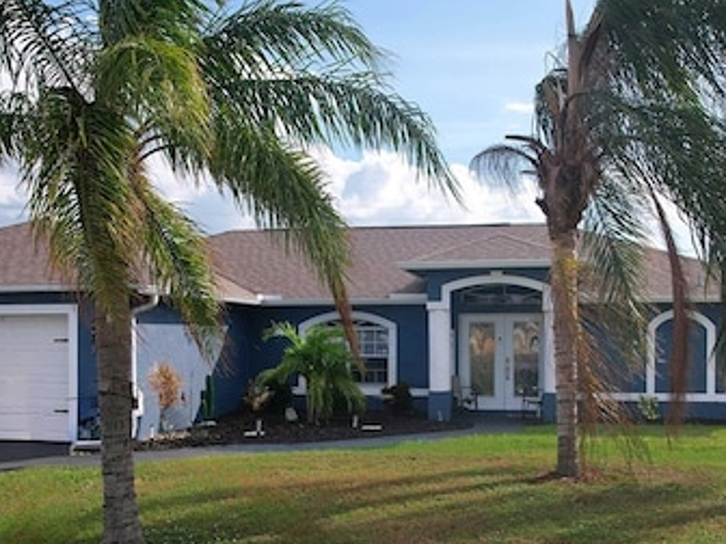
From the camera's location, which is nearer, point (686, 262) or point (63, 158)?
point (63, 158)

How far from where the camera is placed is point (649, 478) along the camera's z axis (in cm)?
1008

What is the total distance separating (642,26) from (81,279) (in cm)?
591

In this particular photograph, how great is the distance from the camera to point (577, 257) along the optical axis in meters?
9.80

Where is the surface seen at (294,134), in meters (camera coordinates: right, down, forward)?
(-0.61, -1.21, 7.52)

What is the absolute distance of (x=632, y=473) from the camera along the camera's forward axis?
33.5ft

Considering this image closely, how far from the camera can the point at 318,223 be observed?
692cm

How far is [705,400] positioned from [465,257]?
234 inches

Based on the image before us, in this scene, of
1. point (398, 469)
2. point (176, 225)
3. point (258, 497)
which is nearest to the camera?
point (176, 225)

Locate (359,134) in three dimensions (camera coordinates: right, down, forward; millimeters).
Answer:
(-34, -1260, 7817)

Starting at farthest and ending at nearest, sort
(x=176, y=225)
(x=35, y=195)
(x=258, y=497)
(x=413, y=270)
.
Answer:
(x=413, y=270) → (x=258, y=497) → (x=176, y=225) → (x=35, y=195)

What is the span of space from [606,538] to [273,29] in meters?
5.46

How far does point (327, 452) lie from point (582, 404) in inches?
204

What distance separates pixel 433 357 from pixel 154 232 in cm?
1055

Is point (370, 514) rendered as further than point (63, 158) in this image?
Yes

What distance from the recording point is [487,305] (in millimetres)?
18287

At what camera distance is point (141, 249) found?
22.8 ft

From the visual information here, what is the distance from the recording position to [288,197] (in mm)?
6884

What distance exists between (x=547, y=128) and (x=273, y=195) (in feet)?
14.9

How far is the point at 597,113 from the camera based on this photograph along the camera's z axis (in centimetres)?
888

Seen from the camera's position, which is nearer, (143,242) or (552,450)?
(143,242)

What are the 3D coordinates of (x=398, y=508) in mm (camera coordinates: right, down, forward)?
(377, 2515, 8563)

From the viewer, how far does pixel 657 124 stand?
26.0 feet
